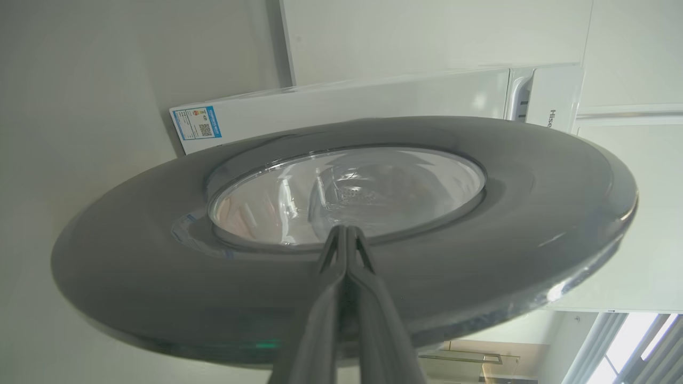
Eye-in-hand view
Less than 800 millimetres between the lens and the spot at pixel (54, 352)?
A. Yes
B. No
A

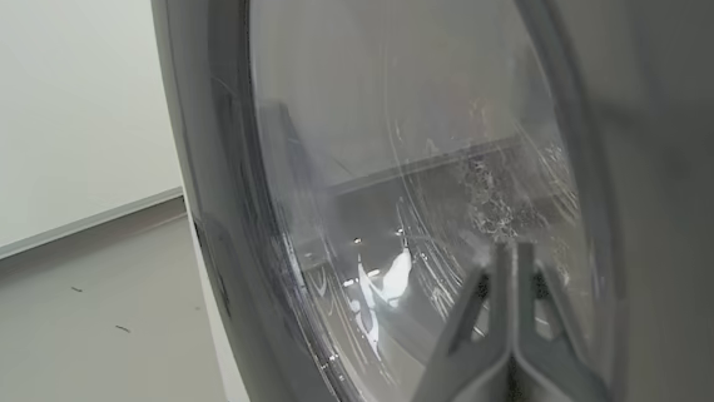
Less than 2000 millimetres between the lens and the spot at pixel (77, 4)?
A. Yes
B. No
A

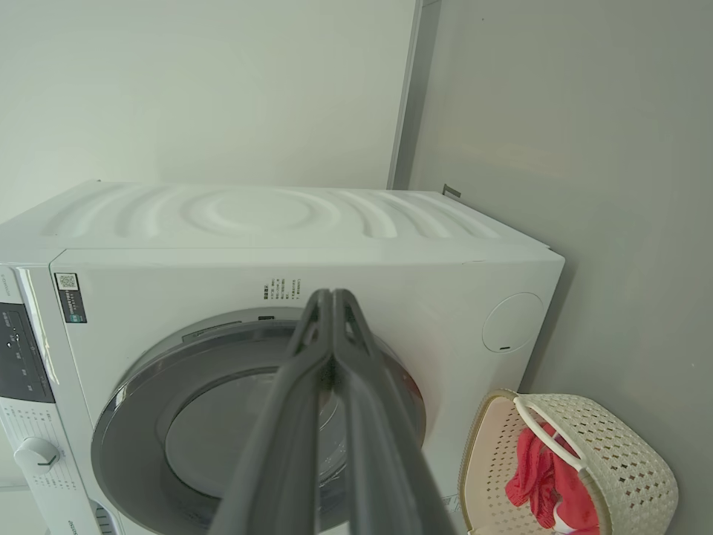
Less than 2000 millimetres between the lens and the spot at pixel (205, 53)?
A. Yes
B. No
A

